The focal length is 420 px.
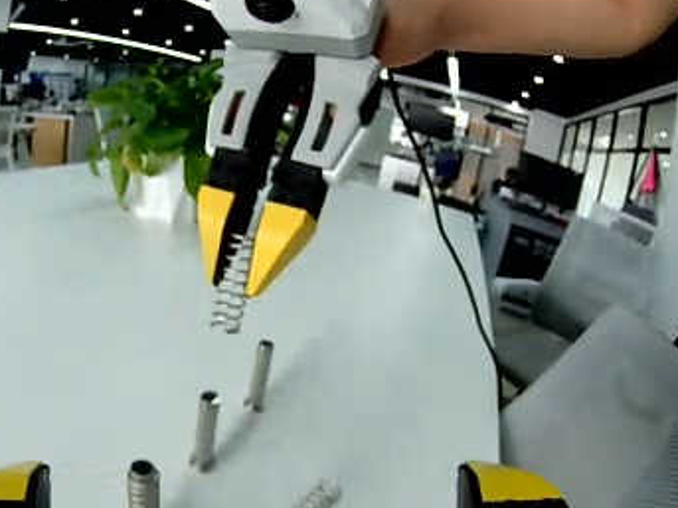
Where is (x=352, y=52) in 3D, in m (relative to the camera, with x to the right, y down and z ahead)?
(0.011, -0.095, 0.183)

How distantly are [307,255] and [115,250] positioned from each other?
30.2cm

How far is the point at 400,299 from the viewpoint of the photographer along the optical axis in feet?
1.960

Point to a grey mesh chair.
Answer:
(663, 481)

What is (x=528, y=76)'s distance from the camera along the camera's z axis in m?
5.513

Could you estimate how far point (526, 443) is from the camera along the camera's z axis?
0.316 m

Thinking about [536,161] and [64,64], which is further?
[64,64]

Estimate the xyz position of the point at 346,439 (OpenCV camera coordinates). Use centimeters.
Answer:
(1.0, 13.7, 29.2)

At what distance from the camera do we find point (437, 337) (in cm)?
50.7

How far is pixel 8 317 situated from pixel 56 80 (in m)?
6.611

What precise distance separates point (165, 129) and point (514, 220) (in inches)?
96.83

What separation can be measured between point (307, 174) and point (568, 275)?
1.589 metres

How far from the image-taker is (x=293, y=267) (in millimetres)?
614

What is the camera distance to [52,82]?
4886 millimetres

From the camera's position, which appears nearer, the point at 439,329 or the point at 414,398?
the point at 414,398

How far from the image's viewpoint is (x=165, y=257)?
0.536 meters

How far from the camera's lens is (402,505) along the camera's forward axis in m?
0.241

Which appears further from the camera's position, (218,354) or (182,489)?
(218,354)

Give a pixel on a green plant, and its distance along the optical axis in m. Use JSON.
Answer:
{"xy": [159, 125], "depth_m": 0.595}
